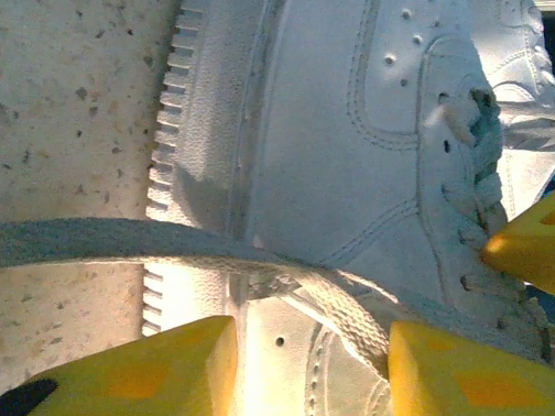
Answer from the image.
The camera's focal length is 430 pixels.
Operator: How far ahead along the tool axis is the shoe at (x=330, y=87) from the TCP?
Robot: Approx. 0.034 m.
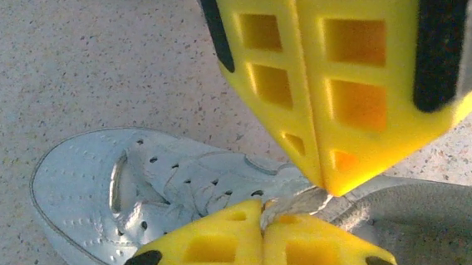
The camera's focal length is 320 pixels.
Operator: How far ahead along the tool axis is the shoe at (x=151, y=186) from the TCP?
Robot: Approx. 0.045 m.
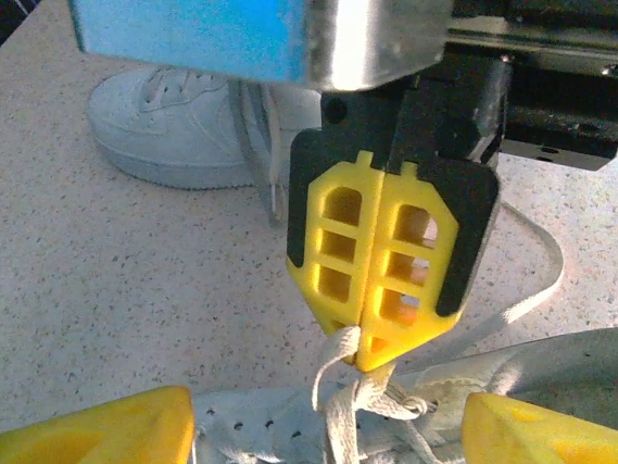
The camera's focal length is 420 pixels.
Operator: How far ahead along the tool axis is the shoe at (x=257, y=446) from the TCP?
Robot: Approx. 0.040 m.
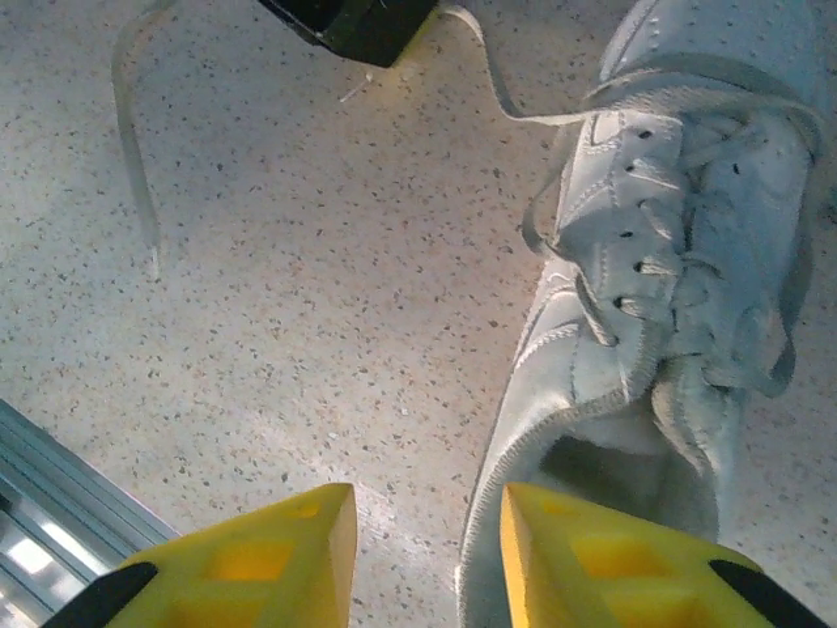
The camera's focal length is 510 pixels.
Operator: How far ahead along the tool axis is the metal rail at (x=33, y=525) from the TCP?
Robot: Approx. 0.152 m.
